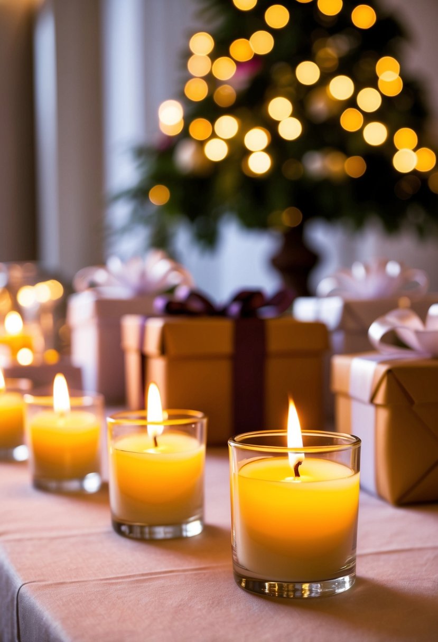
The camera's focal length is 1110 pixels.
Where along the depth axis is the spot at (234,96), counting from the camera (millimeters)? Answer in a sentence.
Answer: In camera coordinates, the spot at (234,96) has a depth of 1425mm.
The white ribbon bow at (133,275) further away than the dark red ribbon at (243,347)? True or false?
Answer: True.
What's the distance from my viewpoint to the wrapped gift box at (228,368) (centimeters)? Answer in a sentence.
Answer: From the viewpoint of this photo, the wrapped gift box at (228,368) is 88.0cm away.
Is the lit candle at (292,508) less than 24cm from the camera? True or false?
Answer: False.
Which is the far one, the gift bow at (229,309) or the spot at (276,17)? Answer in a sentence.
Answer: Of the gift bow at (229,309) and the spot at (276,17), the one with the larger depth is the spot at (276,17).
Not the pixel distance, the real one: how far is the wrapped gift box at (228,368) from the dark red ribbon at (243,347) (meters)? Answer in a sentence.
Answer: The estimated distance from the dark red ribbon at (243,347) to the wrapped gift box at (228,368) is 0.021m.
